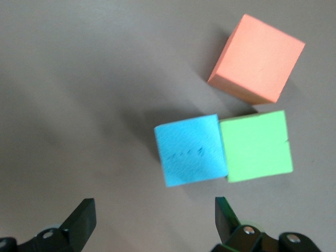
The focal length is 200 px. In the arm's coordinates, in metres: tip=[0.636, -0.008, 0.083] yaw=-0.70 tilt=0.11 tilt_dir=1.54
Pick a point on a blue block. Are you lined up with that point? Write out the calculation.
Blue block: at (191, 149)
Where the gripper would land: (165, 172)
Gap right in the picture ≈ 0.030 m
Gap up in the picture ≈ 0.038 m
Picture right, in the arm's axes = (cos(yaw), sin(yaw)) = (cos(-0.70), sin(-0.70)) = (0.765, -0.644)
Picture up, in the arm's axes = (-sin(yaw), cos(yaw)) = (0.644, 0.765)
Move = gap right × picture right + gap up × picture up = 0.030 × (0.765, -0.644) + 0.038 × (0.644, 0.765) = (0.047, 0.010) m
New position = tip + move = (0.636, -0.008) + (0.047, 0.010) = (0.683, 0.002) m
Distance to move = √(0.047² + 0.010²) = 0.048 m
Lined up (within 0.02 m)? 0.048 ≥ 0.02, so no
